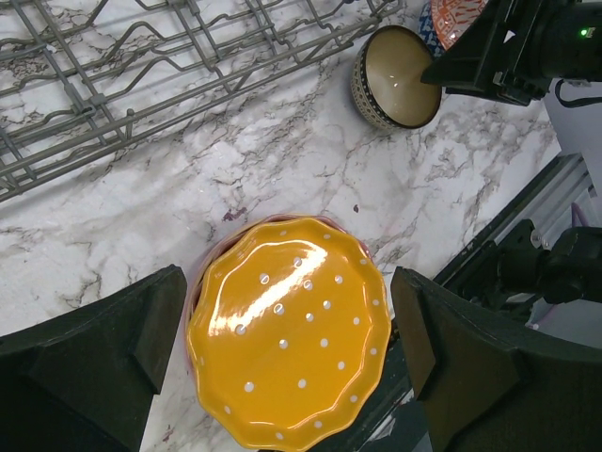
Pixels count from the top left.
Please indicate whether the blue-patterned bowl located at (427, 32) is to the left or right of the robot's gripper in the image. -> right
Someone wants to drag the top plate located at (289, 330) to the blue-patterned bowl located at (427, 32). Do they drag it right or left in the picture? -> right
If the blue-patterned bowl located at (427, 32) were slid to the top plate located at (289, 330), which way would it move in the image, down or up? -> down
